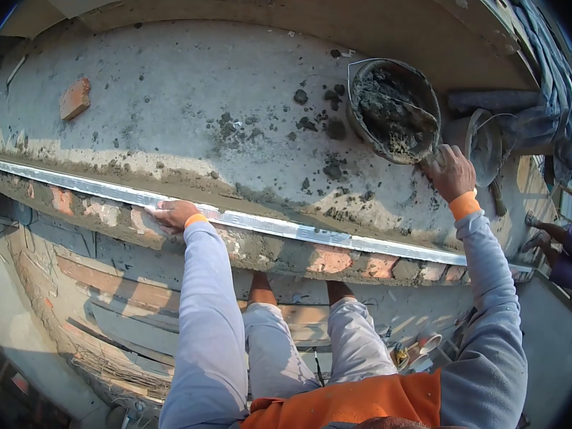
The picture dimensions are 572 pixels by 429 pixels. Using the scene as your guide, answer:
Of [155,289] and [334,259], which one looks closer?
[334,259]

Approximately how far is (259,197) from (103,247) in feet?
3.375

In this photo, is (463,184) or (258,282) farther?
(258,282)

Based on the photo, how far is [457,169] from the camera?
311 millimetres

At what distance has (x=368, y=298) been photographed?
1.223m

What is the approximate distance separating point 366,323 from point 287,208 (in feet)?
1.454

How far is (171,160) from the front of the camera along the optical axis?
53.1cm

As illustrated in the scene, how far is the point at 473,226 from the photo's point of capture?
11.35 inches

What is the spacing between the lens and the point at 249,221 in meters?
0.512

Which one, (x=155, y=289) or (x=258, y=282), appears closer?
(x=258, y=282)

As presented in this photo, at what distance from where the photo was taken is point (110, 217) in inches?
18.98

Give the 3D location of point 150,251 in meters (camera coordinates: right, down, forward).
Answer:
(-0.688, 0.188, 0.956)

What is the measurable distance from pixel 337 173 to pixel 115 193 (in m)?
0.606

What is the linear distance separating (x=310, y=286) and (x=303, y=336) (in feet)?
1.304

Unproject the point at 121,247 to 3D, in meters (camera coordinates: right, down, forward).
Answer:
(-0.883, 0.179, 0.930)

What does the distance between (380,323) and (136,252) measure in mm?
1600

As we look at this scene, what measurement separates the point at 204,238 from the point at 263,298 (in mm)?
427

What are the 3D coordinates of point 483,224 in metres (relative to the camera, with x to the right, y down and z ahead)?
(0.362, 0.017, 0.280)

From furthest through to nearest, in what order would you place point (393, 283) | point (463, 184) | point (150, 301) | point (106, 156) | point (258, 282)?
point (150, 301) → point (258, 282) → point (393, 283) → point (106, 156) → point (463, 184)

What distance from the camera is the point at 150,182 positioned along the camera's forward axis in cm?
53.7

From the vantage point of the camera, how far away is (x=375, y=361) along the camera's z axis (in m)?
0.464

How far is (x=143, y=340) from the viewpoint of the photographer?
41.60 inches

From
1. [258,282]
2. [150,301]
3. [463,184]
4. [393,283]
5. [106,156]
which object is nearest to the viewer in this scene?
[463,184]
